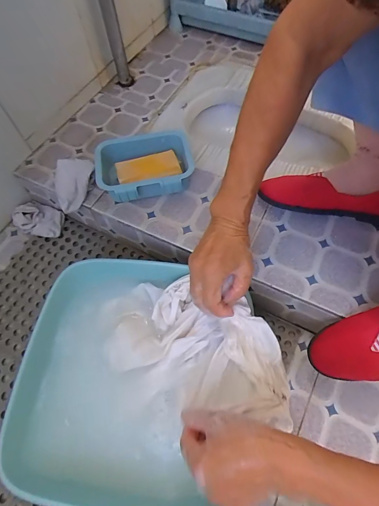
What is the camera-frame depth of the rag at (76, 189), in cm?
54.5
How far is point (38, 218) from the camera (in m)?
0.600
